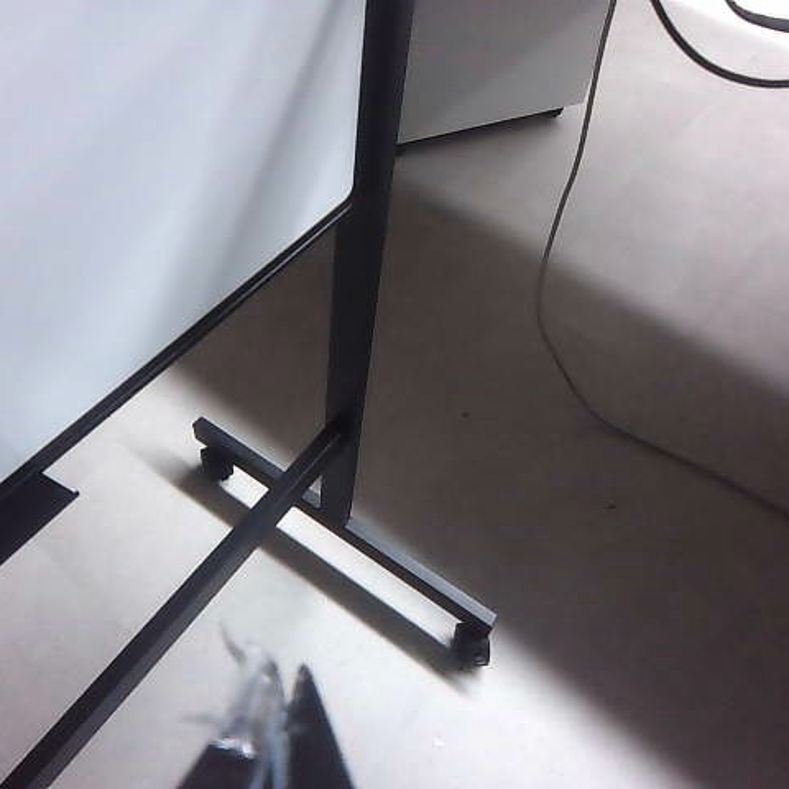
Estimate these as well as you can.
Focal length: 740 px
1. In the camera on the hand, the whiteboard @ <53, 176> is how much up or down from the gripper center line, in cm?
0.4 cm up
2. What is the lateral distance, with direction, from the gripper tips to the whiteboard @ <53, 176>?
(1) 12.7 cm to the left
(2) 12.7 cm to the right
1
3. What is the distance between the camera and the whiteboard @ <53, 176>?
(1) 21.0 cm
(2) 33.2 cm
2
